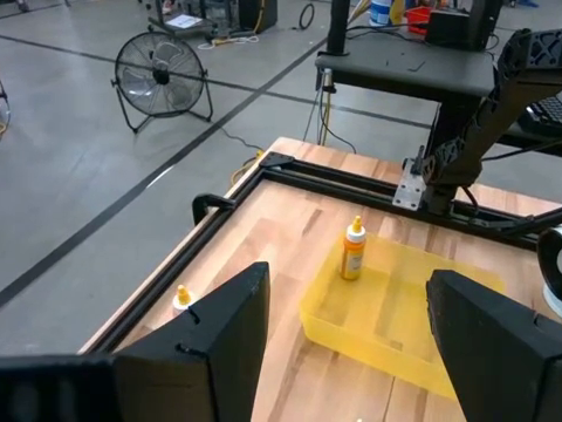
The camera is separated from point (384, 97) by 10.3 ft.
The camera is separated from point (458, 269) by 1.9 ft.
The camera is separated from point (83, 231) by 6.5 ft.
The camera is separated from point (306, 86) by 11.1 ft.
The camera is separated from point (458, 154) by 1.9 ft.
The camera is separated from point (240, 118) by 9.5 ft.
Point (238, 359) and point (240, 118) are 9.6 ft apart.
